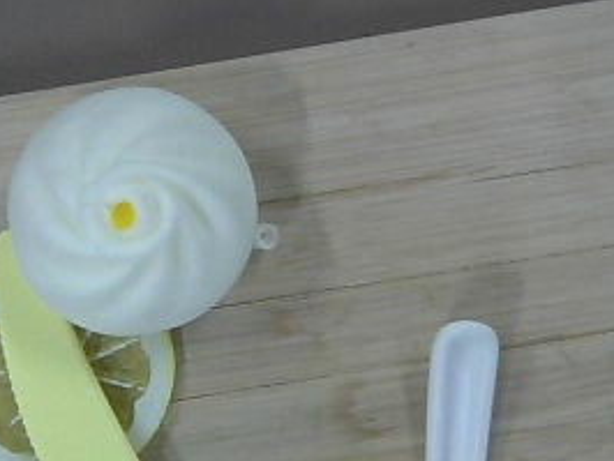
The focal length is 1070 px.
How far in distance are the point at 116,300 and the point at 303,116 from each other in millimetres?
69

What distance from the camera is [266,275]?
0.926 feet

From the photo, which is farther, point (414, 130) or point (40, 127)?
point (414, 130)

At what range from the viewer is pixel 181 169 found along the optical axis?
0.246 metres

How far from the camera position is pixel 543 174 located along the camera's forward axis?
279 mm

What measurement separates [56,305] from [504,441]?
4.76 inches

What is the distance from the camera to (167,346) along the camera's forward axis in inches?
11.05

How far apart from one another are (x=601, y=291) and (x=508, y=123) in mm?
51

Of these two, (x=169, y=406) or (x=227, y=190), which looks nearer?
(x=227, y=190)

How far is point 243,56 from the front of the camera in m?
0.292

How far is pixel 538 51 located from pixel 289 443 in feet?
0.400

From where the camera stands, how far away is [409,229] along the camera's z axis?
28.1cm

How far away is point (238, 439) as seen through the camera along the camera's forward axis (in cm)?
28.6

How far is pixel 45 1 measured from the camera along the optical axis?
0.292 meters

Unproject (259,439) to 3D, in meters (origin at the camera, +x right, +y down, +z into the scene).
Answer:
(-0.012, 0.055, 0.286)

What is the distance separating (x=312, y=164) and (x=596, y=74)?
0.256 feet

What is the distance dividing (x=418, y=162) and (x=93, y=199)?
8.6 centimetres

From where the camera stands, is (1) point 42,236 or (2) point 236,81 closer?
(1) point 42,236

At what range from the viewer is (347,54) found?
277 mm

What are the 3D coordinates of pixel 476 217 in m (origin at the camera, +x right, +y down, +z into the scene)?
(0.044, -0.003, 0.280)

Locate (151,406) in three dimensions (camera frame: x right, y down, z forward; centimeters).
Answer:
(-4.0, 4.5, 28.1)
